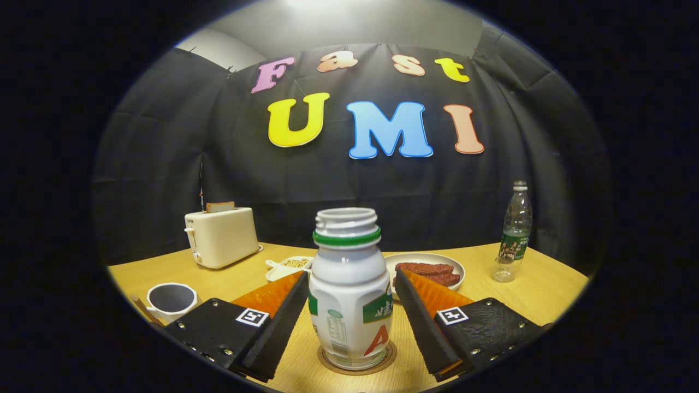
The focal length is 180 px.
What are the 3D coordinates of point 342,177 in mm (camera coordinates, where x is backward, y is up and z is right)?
(-660, 114, -39)

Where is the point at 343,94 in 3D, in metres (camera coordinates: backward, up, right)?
(-0.621, 0.526, -0.041)

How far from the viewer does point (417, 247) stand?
66.6cm

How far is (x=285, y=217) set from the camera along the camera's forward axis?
697mm

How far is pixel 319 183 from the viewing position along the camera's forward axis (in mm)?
670

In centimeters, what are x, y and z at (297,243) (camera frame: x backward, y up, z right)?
(-70.5, -18.9, -23.0)

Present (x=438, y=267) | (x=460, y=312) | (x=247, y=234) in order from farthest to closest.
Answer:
(x=247, y=234) → (x=438, y=267) → (x=460, y=312)

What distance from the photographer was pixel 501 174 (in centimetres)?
59.7

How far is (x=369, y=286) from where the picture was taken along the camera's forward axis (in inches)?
4.02

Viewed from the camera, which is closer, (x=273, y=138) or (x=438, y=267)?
(x=438, y=267)

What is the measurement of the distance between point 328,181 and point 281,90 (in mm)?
579

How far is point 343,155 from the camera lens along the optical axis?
0.65 meters

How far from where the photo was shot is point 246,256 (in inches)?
17.40

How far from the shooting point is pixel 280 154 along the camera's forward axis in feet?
2.20

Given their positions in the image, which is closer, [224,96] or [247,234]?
[247,234]

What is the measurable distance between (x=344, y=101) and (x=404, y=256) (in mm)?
683

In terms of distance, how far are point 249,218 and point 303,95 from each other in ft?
2.07

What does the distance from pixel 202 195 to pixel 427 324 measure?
3.618 ft

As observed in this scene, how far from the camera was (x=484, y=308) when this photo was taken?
0.06 meters

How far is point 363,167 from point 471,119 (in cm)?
56.8

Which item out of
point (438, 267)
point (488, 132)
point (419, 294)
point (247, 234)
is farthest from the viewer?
point (488, 132)

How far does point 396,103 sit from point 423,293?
748mm

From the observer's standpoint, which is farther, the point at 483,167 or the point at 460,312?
the point at 483,167
